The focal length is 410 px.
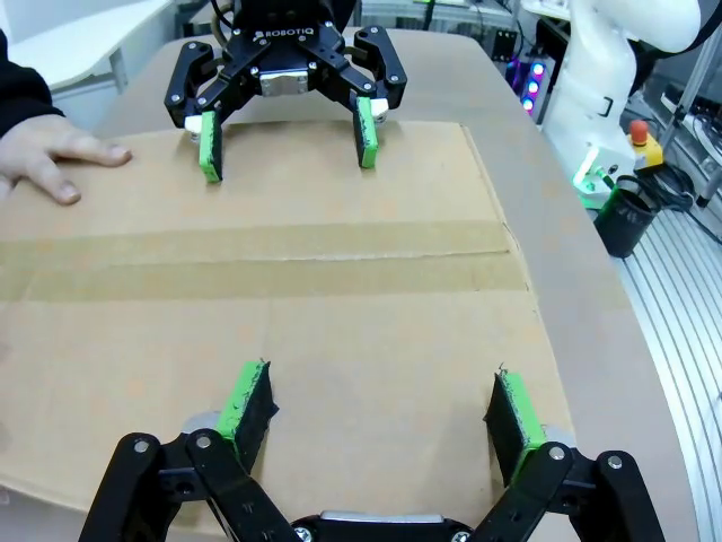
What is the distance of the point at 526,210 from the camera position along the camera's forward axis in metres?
0.38

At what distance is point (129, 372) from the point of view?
155mm

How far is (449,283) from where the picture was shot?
18.8 centimetres

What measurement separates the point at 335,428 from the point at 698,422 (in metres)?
0.52

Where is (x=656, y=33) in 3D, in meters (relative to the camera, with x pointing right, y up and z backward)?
(0.371, 0.307, -0.349)

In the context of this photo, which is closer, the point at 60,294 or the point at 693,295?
the point at 60,294

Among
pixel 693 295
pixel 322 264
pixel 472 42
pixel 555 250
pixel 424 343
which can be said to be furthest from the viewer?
pixel 472 42

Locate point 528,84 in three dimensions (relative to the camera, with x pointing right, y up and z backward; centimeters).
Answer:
(86.7, 100.0, -183.7)

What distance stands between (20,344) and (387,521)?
19.7 centimetres

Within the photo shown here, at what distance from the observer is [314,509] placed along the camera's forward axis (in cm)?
12.1

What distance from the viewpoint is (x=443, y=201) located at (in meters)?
0.22

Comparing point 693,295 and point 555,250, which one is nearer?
point 555,250

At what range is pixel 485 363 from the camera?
157 millimetres

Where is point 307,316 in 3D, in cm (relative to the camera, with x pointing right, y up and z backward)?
(-2.3, -1.7, -17.6)

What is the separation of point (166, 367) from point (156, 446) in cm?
7.3

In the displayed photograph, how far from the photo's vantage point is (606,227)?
52.6 centimetres

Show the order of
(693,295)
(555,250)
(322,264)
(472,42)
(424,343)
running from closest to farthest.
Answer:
(424,343) → (322,264) → (555,250) → (693,295) → (472,42)

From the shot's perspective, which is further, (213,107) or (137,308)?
(213,107)

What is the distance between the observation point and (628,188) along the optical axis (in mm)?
520

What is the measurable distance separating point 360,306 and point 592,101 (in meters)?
0.54

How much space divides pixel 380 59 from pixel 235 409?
0.731ft

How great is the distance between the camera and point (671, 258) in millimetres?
540

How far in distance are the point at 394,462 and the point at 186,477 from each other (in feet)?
0.23
